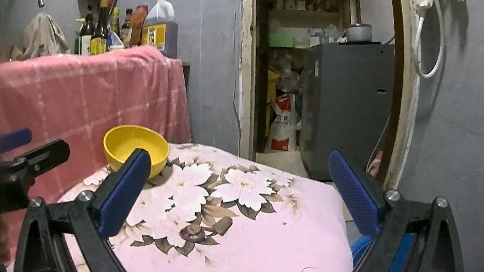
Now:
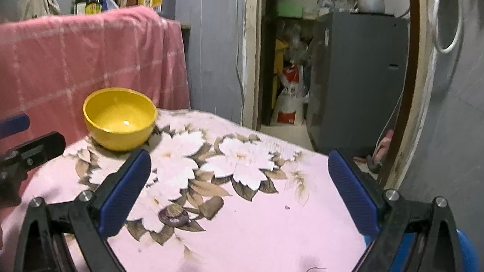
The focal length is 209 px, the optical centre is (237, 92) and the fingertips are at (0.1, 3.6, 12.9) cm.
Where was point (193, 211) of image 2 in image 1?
[208, 229]
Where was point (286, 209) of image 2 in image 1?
[283, 224]
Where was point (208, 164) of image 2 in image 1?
[216, 191]
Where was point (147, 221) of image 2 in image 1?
[171, 238]
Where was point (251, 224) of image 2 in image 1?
[256, 237]
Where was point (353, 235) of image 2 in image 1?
[340, 242]
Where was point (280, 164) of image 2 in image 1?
[276, 189]
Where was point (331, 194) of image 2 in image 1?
[319, 211]
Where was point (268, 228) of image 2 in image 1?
[270, 239]
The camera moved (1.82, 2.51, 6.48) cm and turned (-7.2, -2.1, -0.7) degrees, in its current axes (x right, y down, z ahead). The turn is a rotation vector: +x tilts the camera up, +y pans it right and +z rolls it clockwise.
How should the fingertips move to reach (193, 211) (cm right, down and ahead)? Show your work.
In image 1: (208, 229)
Lens distortion: noticeable, but triangulation still works here
Without the rotation = (208, 229) rotated by (7.2, 2.1, 0.7) degrees = (216, 193)
Parallax in x = 216 − 193 = 23 px
Pixels from centre = 216 − 237 = -21 px
Depth = (focal length × move right − pixels from centre × move ahead) ÷ parallax = (209 × 1.82 − (-21) × 6.48) ÷ 23 = (380.38 − (-136.08)) ÷ 23 = 516.46 ÷ 23 = 22.5 cm
Right of the camera ≈ -5.4 cm
Down from the camera ≈ 14.9 cm
From the fingertips = (right, down, depth) − fingertips = (-5.4, 14.9, 22.5) − (0.1, 3.6, 12.9) = (-5.5, 11.3, 9.6) cm
Between the fingers? no
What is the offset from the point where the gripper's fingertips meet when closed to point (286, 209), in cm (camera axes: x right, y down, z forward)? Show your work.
In image 1: (283, 224)
Lens distortion: too large to triangulate
Estimated depth ≈ 22.3 cm
Right of the camera ≈ 6.1 cm
Down from the camera ≈ 14.5 cm
From the fingertips = (right, down, depth) − fingertips = (6.1, 14.5, 22.3) − (0.1, 3.6, 12.9) = (6.0, 10.9, 9.4) cm
Between the fingers? no
